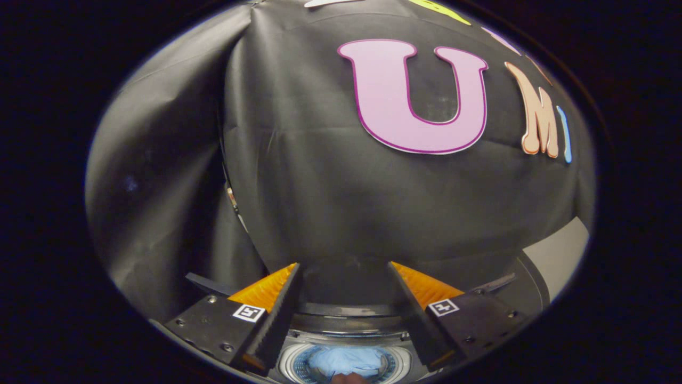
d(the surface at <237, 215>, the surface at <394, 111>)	0.39 m
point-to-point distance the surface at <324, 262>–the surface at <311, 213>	0.17 m
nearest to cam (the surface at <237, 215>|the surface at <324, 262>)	The surface at <237, 215>
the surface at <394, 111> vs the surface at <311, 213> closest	The surface at <394, 111>
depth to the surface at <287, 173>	0.33 m
